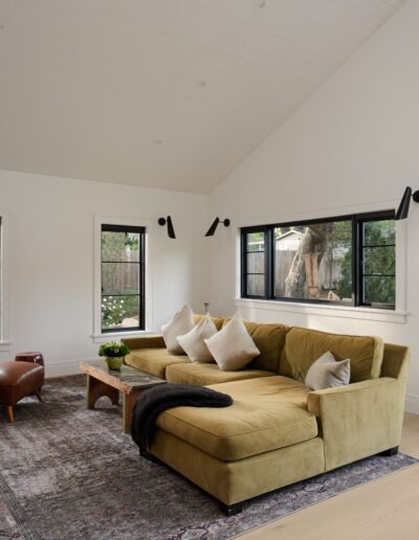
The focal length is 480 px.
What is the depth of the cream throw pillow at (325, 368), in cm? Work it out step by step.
Endpoints: (305, 376), (350, 376)
Physical span ≈ 30.6 cm
Apparent span = 350 − 305 = 45 px
Distance = focal length × physical span / apparent span = 480 × 30.6 / 45 = 326.4 cm
